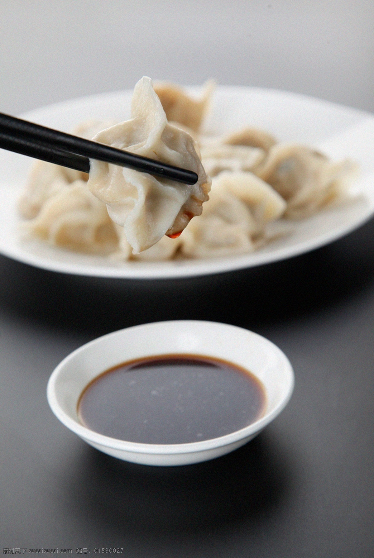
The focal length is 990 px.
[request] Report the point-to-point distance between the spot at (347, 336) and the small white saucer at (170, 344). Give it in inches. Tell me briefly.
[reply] Going straight from the spot at (347, 336) to the small white saucer at (170, 344) covers 4.1 inches.
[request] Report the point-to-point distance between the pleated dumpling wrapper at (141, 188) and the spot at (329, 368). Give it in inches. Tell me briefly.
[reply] Going straight from the pleated dumpling wrapper at (141, 188) to the spot at (329, 368) covers 6.6 inches.
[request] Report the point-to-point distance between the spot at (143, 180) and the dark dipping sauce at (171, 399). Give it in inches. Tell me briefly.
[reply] Going straight from the spot at (143, 180) to the dark dipping sauce at (171, 399) covers 4.0 inches.
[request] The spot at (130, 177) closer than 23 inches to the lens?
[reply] yes
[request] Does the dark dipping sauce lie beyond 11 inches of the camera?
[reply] yes
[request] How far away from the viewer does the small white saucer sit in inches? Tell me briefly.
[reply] The range from the camera to the small white saucer is 17.2 inches.
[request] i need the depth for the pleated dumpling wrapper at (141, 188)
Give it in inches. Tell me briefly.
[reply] The camera is separated from the pleated dumpling wrapper at (141, 188) by 13.5 inches.
